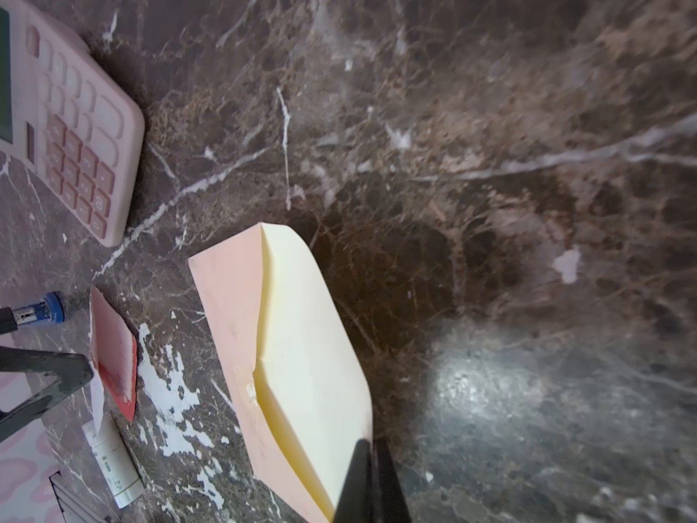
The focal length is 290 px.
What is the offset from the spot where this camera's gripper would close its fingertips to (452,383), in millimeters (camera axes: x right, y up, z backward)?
(42, -1, -35)

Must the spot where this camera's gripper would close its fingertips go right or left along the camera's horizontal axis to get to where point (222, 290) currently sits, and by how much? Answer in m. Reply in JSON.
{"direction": "left", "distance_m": 0.082}

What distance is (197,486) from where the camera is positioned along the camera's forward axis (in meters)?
0.293

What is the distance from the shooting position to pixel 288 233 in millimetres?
139

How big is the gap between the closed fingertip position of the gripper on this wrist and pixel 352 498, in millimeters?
29

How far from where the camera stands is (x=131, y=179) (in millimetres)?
224

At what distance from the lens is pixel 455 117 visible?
0.353 ft

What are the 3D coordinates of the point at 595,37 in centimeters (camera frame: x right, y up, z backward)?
(7.4, 6.3, -8.3)

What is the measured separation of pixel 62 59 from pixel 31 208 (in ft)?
0.815

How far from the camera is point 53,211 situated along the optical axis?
1.096 feet

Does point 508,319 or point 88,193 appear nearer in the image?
point 508,319

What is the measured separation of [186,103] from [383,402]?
200 mm

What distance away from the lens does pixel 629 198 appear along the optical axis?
0.085 m

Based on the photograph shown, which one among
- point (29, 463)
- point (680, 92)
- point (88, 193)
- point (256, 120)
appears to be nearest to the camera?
point (680, 92)

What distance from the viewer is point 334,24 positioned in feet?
0.412

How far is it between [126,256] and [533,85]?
31.2cm

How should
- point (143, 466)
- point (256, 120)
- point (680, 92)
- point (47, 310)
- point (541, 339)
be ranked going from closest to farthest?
1. point (680, 92)
2. point (541, 339)
3. point (256, 120)
4. point (143, 466)
5. point (47, 310)

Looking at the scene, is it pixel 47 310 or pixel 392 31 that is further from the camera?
pixel 47 310

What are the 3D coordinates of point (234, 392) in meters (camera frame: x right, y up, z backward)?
(-0.076, -0.084, -0.205)

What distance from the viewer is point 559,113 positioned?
0.298 feet

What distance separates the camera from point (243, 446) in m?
0.233

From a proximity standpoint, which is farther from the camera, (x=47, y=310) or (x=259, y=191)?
(x=47, y=310)

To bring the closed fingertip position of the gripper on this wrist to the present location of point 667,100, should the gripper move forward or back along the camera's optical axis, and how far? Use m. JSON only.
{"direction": "back", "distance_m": 0.017}

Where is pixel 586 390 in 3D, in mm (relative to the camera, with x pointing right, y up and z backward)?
(89, -45, -102)

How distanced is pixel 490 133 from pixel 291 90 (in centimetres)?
9.5

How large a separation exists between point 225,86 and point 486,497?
0.777 feet

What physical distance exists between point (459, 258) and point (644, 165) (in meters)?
0.062
